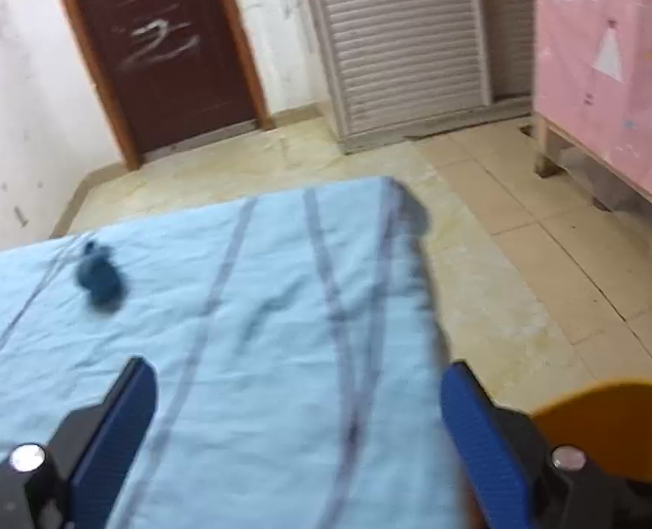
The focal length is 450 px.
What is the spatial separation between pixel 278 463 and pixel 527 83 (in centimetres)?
234.1

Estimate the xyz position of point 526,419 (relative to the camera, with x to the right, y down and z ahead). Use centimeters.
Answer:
(4.5, 3.5, 9.1)

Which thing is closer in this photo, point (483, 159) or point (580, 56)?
point (580, 56)

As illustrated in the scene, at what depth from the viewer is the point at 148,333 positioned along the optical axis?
0.781 ft

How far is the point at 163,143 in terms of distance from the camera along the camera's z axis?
8.197 ft

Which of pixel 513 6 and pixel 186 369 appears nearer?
pixel 186 369

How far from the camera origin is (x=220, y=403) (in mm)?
193

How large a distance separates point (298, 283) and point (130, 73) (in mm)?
2486

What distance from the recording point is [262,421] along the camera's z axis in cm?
18.3

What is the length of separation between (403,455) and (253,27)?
8.057 ft

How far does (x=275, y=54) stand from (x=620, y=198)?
186.2cm

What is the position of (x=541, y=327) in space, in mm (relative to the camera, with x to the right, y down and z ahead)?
(571, 165, 1094)

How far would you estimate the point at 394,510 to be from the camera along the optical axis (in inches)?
5.62

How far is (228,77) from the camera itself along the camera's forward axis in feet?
7.680

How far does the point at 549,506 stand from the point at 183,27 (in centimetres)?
257.9

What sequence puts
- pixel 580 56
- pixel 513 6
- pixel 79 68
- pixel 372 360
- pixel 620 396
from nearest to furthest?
pixel 372 360, pixel 620 396, pixel 580 56, pixel 513 6, pixel 79 68

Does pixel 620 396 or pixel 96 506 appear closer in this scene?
pixel 96 506

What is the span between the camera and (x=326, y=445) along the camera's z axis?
0.554 ft

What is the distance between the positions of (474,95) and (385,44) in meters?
0.510

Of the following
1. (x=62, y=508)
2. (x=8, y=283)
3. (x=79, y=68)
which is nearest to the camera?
(x=62, y=508)

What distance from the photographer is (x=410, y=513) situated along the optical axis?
0.141m

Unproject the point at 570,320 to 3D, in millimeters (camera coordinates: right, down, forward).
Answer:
(658, 151, 1086)

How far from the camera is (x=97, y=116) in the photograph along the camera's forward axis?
228.3 centimetres
